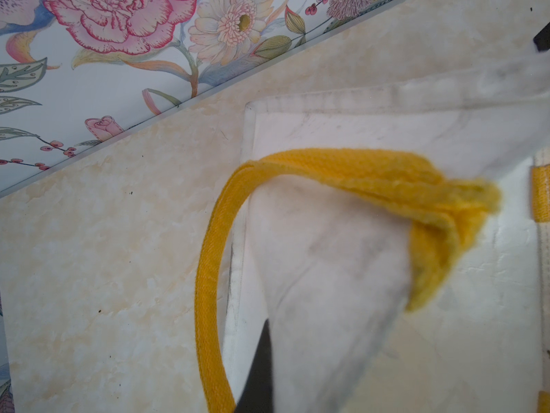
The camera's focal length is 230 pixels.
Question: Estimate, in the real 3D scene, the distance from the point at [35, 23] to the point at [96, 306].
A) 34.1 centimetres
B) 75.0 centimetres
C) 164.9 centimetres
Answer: A) 34.1 centimetres

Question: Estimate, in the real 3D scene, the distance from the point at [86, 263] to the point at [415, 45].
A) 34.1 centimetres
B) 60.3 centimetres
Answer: B) 60.3 centimetres

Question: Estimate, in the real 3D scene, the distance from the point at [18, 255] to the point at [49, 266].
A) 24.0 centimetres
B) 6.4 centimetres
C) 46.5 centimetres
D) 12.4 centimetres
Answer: B) 6.4 centimetres

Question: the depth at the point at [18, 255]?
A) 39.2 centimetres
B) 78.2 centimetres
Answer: A) 39.2 centimetres

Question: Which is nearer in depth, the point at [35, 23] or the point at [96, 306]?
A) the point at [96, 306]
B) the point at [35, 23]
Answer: B) the point at [35, 23]

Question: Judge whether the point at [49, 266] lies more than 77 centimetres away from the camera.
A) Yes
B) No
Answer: B) No

